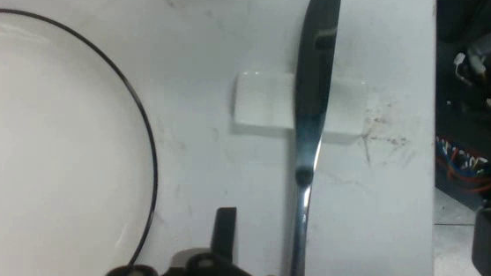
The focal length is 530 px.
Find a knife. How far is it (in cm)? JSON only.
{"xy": [315, 93], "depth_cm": 29.2}
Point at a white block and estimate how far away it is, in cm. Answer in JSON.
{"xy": [264, 100], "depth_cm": 30.1}
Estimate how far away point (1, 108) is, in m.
0.321
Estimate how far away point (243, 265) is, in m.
0.317
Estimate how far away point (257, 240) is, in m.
0.315
